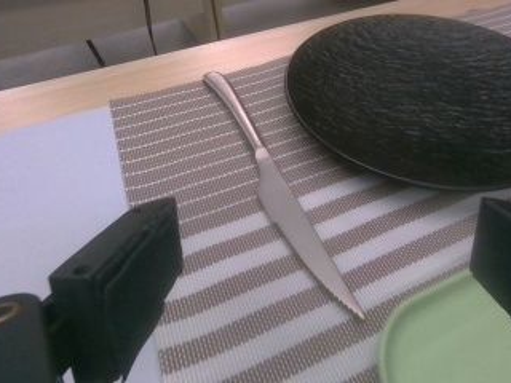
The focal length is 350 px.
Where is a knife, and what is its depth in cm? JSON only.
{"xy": [281, 192], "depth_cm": 21.7}
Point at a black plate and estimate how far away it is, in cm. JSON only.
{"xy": [433, 96], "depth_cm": 26.3}
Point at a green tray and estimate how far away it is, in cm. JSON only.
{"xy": [471, 342], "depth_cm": 16.1}
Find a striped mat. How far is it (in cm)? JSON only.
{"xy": [194, 160], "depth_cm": 23.6}
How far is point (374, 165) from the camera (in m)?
0.203
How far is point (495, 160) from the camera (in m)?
0.216
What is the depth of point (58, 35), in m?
1.053
